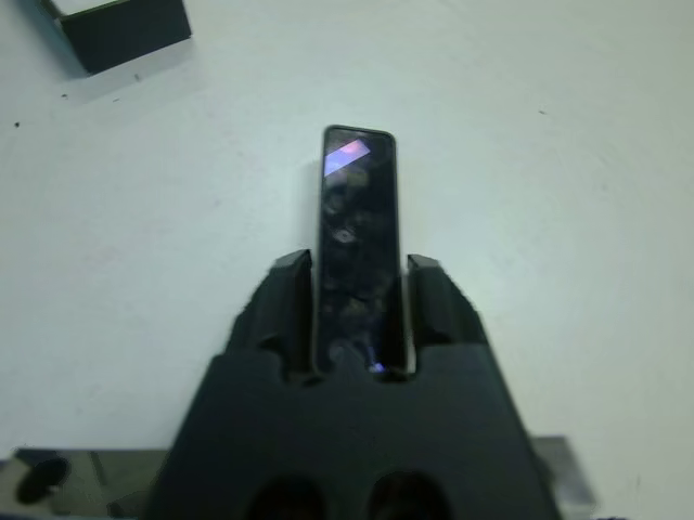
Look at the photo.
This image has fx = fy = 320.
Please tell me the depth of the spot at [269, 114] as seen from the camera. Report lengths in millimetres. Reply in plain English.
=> The distance from the camera to the spot at [269, 114] is 153 millimetres.
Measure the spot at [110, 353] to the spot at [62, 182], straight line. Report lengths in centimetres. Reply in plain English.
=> The vector from the spot at [110, 353] to the spot at [62, 182] has a length of 8 centimetres.
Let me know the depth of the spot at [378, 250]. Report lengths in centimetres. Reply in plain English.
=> From where the picture was taken, the spot at [378, 250] is about 11 centimetres away.
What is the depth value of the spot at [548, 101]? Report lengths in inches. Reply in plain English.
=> In this image, the depth of the spot at [548, 101] is roughly 7 inches.
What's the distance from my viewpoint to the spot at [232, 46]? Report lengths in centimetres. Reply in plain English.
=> The spot at [232, 46] is at a depth of 16 centimetres.
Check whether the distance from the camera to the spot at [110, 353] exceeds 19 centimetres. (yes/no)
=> No
